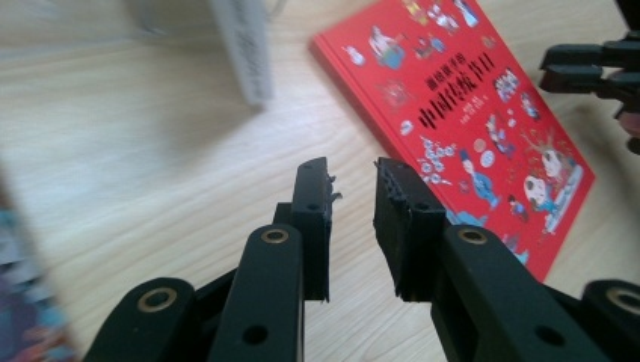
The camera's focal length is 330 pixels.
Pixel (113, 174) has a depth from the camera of 158 millimeters.
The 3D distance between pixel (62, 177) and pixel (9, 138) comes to 27 millimeters.
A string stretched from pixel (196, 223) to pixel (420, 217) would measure 128 millimeters.
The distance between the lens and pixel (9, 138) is 145 millimeters.
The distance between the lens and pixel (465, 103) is 255 millimeters.
